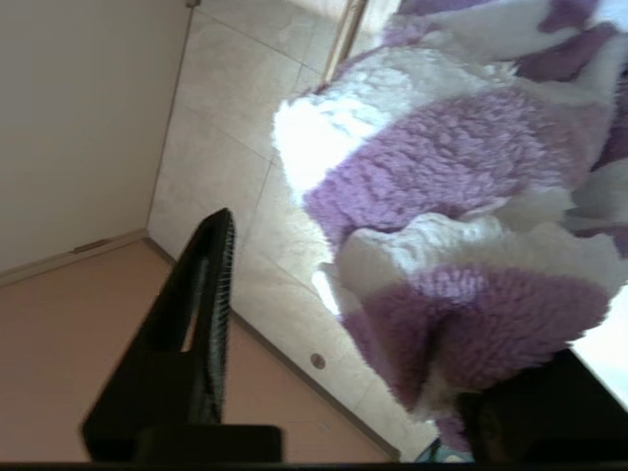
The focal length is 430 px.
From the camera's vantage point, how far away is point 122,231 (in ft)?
5.20

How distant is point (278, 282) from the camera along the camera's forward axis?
1.42 meters

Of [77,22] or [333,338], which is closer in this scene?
[77,22]

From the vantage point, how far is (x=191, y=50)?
137.2cm

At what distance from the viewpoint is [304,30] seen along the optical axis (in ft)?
3.83

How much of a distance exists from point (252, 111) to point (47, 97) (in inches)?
21.96

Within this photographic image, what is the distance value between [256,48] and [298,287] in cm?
73.1

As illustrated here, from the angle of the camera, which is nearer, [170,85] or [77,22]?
[77,22]

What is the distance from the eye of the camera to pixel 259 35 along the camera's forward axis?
1236 millimetres

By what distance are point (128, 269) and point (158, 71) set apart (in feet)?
2.33

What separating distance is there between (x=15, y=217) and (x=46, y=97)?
376 mm

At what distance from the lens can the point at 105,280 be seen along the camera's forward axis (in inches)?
58.40

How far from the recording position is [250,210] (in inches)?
55.36

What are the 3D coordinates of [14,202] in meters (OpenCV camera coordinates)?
(-0.863, -0.095, 1.182)

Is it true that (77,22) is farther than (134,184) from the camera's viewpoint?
No

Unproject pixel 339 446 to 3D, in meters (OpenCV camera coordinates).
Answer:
(0.074, 0.634, 1.290)

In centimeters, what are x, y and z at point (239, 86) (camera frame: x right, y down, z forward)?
(-23.3, -45.6, 131.4)

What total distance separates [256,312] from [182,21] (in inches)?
38.11

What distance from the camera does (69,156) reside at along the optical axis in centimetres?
124.2

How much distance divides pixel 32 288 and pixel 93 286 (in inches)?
7.37

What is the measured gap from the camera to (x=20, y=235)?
1.26 meters
